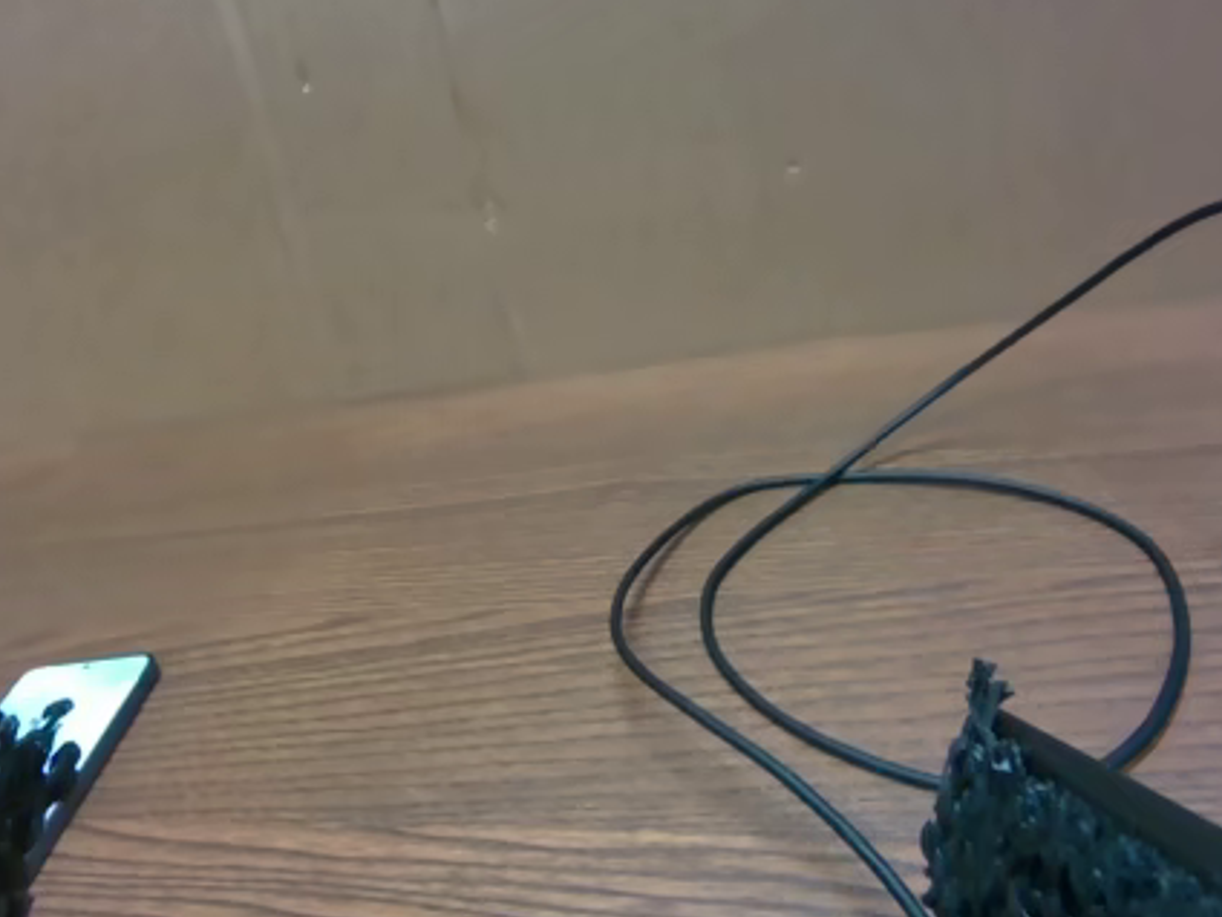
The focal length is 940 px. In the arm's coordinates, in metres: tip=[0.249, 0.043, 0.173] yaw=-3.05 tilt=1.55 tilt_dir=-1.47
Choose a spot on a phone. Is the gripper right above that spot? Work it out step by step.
Phone: at (108, 684)
Going straight down, the gripper lands: below the picture
Offset right in the picture ≈ -0.230 m
Offset up in the picture ≈ 0.259 m
Picture right, in the arm's axes = (cos(yaw), sin(yaw)) = (cos(-3.05), sin(-3.05)) = (-0.996, -0.091)
Picture up, in the arm's axes = (-sin(yaw), cos(yaw)) = (0.091, -0.996)
Move = offset right × picture right + offset up × picture up = -0.230 × (-0.996, -0.091) + 0.259 × (0.091, -0.996) = (0.253, -0.237) m
New position = tip + move = (0.249, 0.043) + (0.253, -0.237) = (0.502, -0.194) m
Distance to move = √(0.253² + (-0.237)²) = 0.347 m
Lined up (within 0.02 m)? 0.347 ≥ 0.02, so no
